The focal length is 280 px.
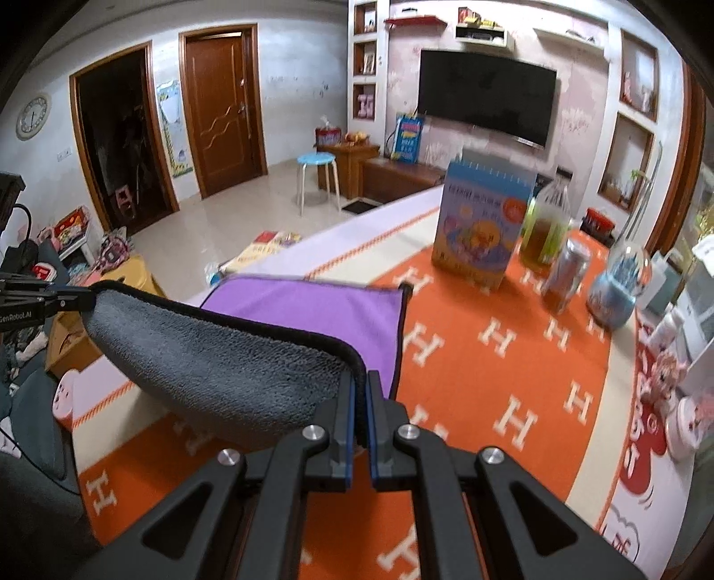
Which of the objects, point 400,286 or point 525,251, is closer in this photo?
point 400,286

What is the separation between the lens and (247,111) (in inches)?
99.52

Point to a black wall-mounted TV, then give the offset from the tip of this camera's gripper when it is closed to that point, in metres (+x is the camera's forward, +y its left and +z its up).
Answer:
(488, 96), offset (1.230, -0.942, 1.559)

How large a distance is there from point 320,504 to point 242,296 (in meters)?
0.29

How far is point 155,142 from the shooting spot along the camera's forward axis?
184.5cm

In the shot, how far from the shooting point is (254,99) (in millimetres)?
2372

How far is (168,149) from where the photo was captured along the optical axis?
6.542 feet

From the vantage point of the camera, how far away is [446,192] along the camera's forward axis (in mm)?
348

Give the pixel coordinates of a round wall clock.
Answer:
(33, 116)

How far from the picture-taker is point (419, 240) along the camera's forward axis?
0.49 m

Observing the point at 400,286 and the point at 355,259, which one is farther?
the point at 355,259

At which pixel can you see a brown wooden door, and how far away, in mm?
(222,116), 2365 mm

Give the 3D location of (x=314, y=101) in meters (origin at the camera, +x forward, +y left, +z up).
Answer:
(2.899, 0.587, 2.775)

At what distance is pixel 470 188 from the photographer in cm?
32.3

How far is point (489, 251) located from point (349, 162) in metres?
2.13

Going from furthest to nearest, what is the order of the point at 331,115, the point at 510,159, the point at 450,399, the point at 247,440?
the point at 331,115, the point at 510,159, the point at 450,399, the point at 247,440

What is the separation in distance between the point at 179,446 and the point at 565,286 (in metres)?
0.54

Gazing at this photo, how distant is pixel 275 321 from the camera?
13.17 inches

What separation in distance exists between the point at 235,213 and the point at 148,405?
7.958 ft

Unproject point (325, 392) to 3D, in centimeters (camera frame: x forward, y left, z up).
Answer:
(12.8, 1.6, -4.2)
